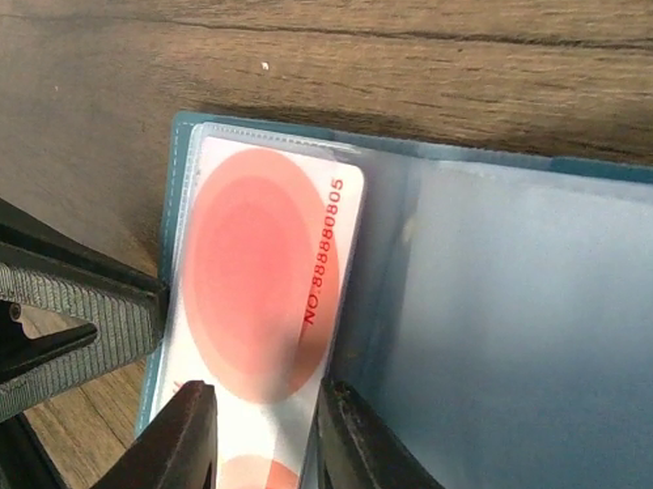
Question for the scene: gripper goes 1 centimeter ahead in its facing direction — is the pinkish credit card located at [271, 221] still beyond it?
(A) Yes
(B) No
A
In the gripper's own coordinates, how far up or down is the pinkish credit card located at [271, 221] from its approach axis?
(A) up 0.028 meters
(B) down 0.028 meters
A
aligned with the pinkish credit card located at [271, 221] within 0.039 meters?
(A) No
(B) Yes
B
